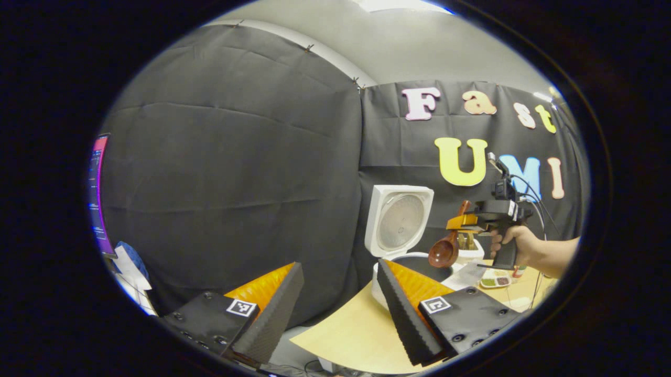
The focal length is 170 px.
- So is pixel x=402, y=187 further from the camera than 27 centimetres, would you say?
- yes
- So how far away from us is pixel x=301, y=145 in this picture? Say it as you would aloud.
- eighty-one centimetres
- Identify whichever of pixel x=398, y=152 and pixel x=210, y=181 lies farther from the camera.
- pixel x=398, y=152
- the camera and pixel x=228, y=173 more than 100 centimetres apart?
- no
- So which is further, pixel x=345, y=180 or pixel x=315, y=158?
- pixel x=345, y=180
